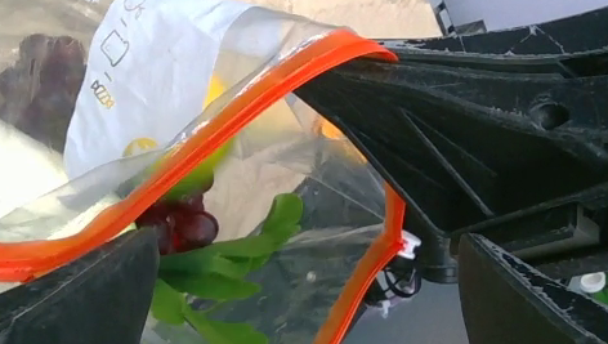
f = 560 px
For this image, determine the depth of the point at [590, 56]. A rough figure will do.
Approx. 14 cm.
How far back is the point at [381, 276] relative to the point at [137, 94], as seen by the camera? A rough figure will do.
Approx. 34 cm.
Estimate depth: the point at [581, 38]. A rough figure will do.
Approx. 14 cm.
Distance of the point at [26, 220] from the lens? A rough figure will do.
Approx. 15 cm.
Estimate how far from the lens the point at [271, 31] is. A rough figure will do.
Approx. 16 cm.
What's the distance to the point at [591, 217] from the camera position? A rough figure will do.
Approx. 15 cm.
